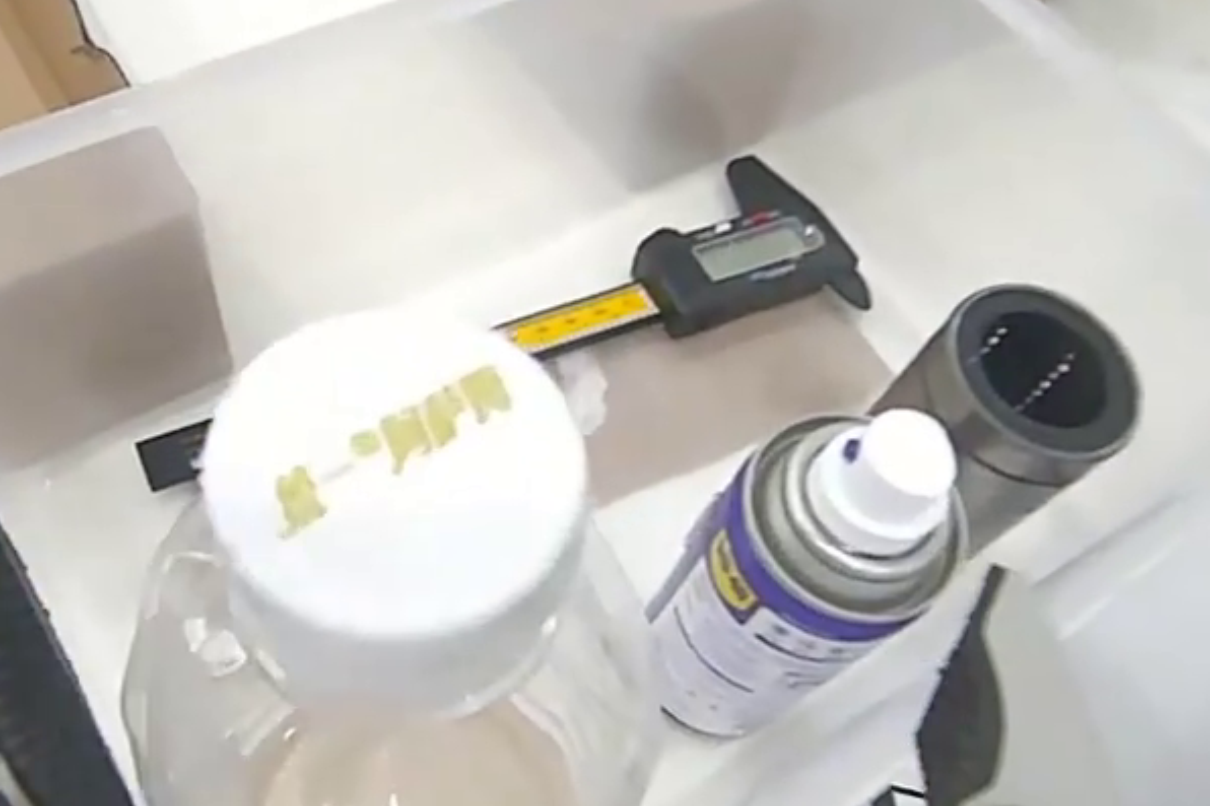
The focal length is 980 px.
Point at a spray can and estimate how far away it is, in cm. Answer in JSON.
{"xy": [829, 541], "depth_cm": 17.0}
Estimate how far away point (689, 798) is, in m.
0.250
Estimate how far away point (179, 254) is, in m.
0.241
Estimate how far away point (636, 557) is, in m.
0.279
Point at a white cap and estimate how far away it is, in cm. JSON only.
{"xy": [884, 482], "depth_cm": 16.3}
